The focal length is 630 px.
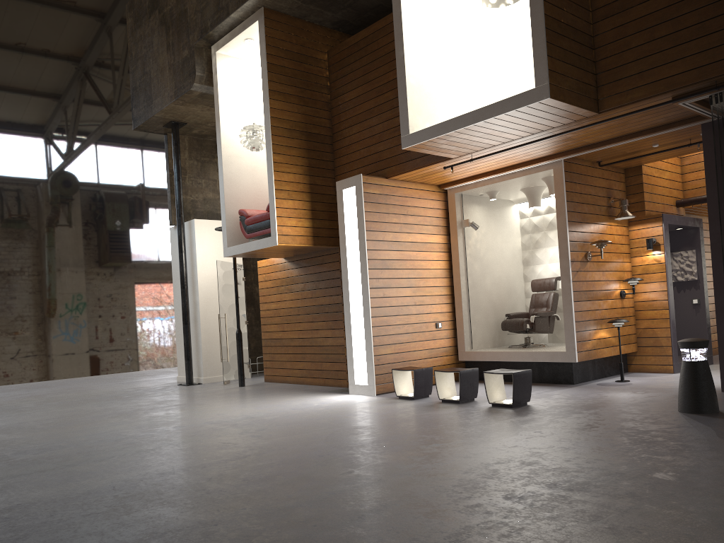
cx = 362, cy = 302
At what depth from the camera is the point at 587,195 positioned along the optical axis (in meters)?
8.68

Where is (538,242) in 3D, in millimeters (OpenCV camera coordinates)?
(2961, -1018, 10513)

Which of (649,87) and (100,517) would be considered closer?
(100,517)

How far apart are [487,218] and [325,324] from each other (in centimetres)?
316

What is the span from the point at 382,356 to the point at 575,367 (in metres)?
2.63

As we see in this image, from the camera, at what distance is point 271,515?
11.8 feet

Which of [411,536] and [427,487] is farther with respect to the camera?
[427,487]

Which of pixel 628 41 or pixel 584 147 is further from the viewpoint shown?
pixel 584 147

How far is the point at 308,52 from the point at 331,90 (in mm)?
654

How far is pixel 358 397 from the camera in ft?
28.1

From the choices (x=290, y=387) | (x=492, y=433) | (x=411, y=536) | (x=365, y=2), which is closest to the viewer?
(x=411, y=536)

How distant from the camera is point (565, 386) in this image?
8.37 meters

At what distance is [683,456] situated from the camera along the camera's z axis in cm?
432

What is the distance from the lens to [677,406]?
6.31m

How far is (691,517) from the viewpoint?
10.2 feet

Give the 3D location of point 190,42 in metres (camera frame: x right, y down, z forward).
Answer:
(-2.85, -4.33, 10.42)

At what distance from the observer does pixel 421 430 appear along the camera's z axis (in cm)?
586

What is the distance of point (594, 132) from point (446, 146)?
170 centimetres

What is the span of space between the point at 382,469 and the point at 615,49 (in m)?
4.90

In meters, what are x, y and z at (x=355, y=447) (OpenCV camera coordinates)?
(-0.05, 1.23, 5.29)

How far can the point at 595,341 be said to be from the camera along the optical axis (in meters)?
8.59

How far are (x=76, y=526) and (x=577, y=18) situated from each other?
249 inches

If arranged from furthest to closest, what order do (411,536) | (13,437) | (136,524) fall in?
1. (13,437)
2. (136,524)
3. (411,536)
